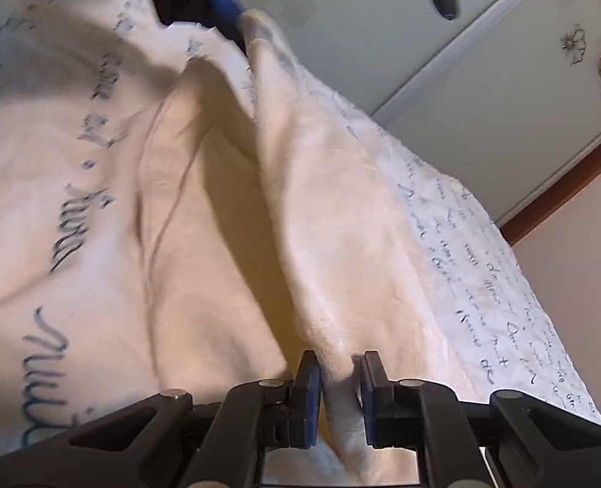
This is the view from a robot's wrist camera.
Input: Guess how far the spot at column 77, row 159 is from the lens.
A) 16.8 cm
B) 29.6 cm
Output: A) 16.8 cm
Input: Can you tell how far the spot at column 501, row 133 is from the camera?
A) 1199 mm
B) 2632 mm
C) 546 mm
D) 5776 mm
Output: A) 1199 mm
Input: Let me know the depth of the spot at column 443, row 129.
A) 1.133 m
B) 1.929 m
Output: A) 1.133 m
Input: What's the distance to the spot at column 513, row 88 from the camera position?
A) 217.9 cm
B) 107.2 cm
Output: B) 107.2 cm
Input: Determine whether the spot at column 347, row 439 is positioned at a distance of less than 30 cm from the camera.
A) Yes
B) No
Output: A) Yes
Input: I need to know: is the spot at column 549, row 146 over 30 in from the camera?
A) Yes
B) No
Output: A) Yes
